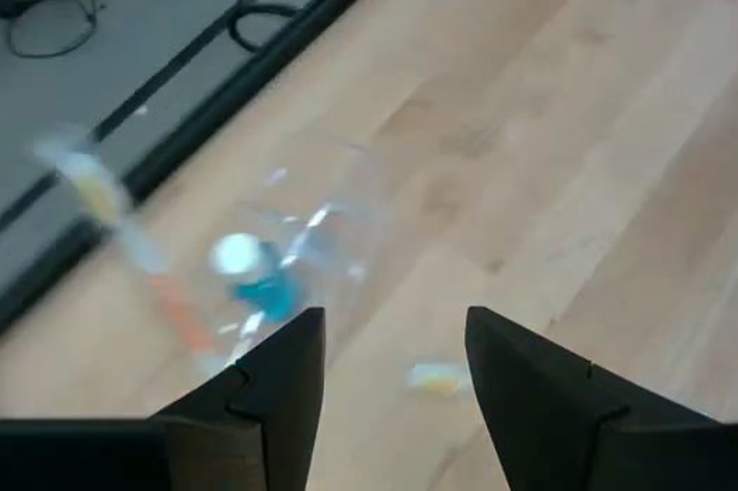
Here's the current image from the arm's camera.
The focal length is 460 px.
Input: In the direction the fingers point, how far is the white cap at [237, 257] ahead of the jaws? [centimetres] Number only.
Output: 11.5
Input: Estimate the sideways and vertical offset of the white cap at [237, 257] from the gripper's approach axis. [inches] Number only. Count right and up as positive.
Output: -2.7, -1.1
